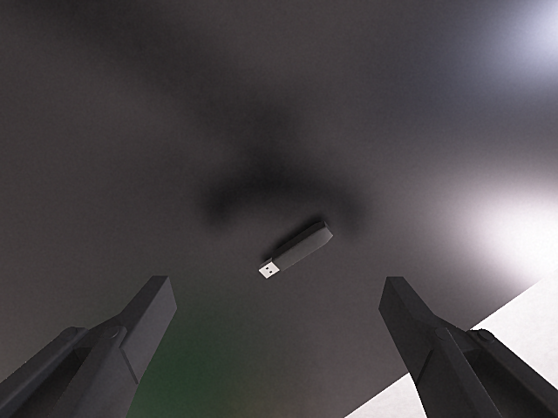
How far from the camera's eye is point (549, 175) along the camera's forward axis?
0.406ft

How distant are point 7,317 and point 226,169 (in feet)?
0.761

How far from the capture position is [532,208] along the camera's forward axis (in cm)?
13.1

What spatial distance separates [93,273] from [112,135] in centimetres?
10.5

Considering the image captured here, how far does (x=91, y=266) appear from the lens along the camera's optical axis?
0.163m

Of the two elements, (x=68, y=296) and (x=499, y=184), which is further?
(x=68, y=296)

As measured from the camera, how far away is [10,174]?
0.139 metres

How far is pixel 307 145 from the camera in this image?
0.124 meters

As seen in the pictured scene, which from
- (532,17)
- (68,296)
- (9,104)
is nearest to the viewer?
(532,17)

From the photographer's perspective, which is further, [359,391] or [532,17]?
[359,391]

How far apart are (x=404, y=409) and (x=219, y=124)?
2.482 meters

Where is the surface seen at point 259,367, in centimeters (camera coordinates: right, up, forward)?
(-1.7, -13.7, 19.8)

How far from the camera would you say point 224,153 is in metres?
0.128

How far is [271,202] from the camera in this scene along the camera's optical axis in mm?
138

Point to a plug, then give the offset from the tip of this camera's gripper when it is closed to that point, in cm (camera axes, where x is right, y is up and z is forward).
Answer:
[297,248], offset (1.2, 1.9, 2.2)

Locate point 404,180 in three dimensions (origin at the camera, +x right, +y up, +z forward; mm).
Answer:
(71, 16, 129)

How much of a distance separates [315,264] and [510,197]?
11.8 cm

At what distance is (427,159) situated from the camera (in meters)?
0.124
